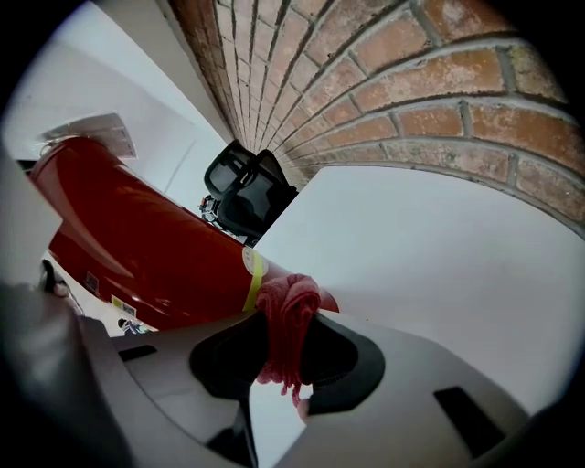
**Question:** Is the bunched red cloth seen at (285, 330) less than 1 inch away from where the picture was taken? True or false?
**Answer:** False

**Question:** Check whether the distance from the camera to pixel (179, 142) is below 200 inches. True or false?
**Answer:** True

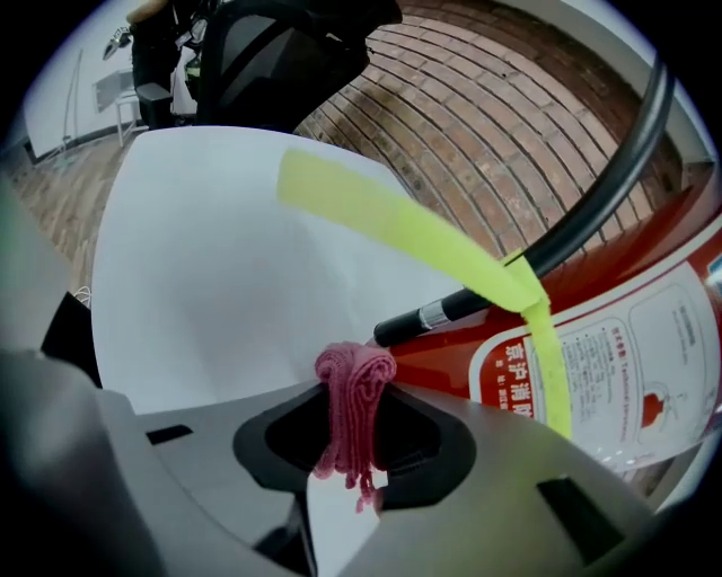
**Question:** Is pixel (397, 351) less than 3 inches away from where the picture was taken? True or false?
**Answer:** False

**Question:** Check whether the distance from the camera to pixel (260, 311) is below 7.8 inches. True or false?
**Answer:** True

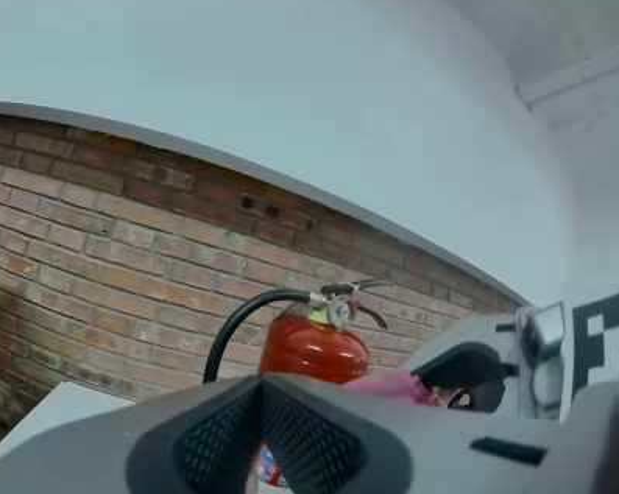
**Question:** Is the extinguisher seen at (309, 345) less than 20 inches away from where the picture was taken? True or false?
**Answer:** True

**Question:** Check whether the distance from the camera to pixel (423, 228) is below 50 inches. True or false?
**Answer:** True

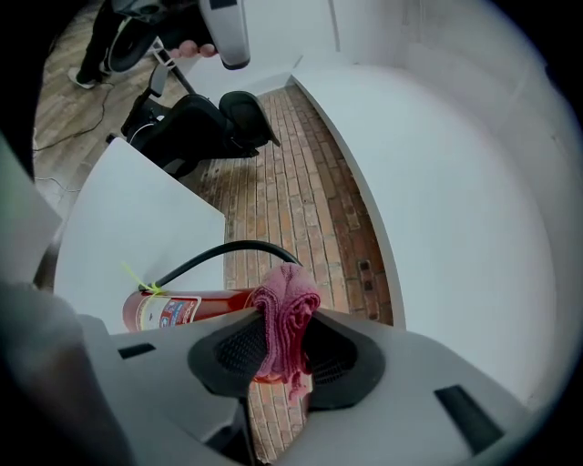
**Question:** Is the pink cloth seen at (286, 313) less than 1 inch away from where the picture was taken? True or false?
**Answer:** False

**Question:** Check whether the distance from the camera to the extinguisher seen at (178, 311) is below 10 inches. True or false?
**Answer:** True

